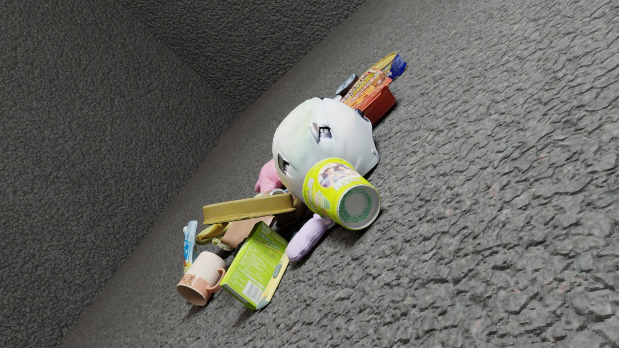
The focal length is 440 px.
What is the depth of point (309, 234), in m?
0.820
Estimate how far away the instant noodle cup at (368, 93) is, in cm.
108.4
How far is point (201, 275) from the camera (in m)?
1.035
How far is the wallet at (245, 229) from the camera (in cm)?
109.9
